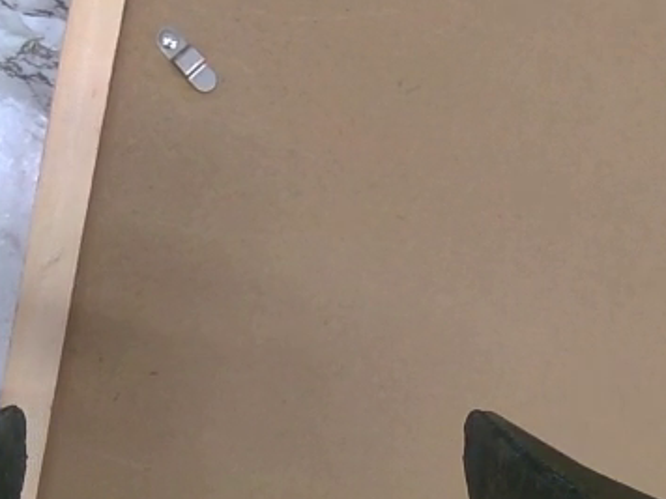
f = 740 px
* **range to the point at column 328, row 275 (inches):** 9.8
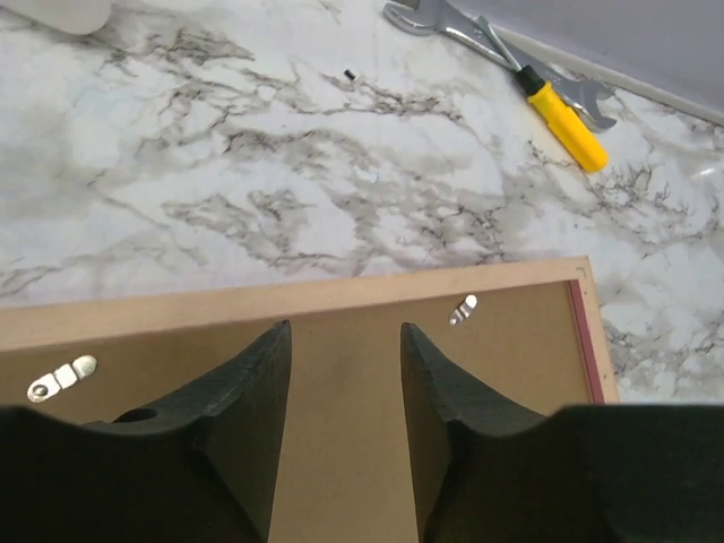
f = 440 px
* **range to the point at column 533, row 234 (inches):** 12.4
